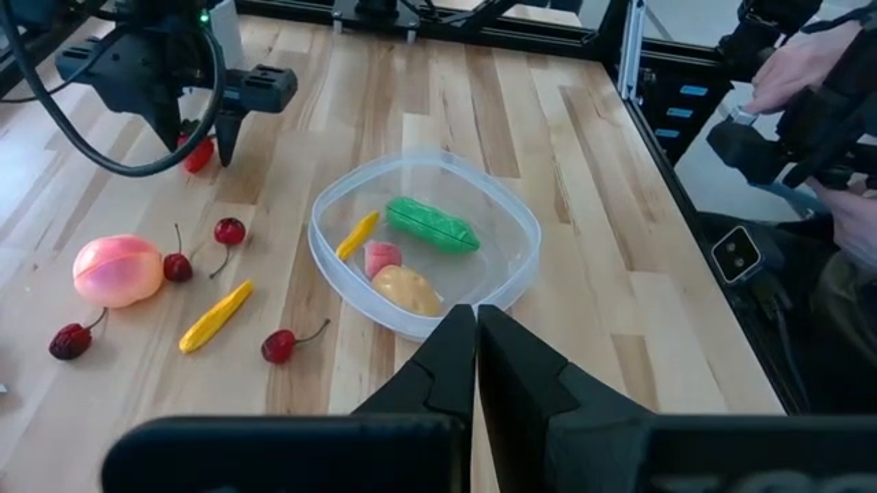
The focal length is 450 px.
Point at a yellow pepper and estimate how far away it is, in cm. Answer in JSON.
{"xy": [214, 315], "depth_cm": 32.6}
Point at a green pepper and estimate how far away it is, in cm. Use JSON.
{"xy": [432, 226], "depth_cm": 39.2}
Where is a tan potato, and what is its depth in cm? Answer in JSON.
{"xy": [407, 289], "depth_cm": 34.9}
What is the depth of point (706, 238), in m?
0.469
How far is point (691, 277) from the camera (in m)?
0.438
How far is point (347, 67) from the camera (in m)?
0.586
